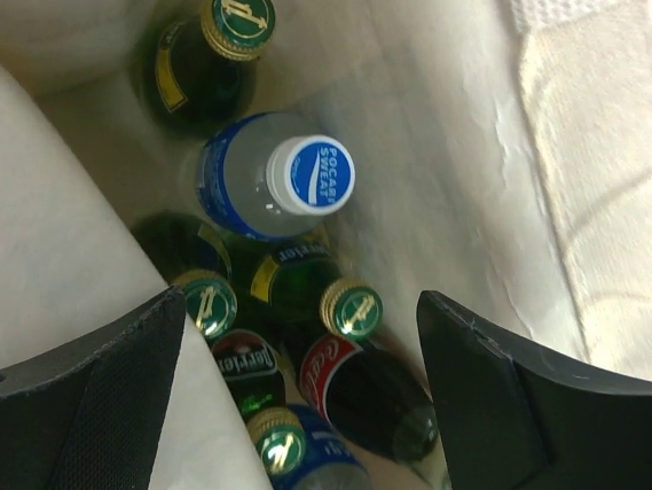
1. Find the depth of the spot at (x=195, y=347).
approximately 0.153 m
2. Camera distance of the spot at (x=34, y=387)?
approximately 0.070 m
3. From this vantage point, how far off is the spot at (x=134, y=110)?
approximately 0.315 m
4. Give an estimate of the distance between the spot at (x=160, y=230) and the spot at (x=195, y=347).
approximately 0.128 m
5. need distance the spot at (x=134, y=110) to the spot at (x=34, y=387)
approximately 0.286 m
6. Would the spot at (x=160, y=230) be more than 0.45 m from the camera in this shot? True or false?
false
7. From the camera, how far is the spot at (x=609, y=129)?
approximately 0.106 m
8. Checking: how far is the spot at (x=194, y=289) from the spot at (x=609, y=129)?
approximately 0.143 m
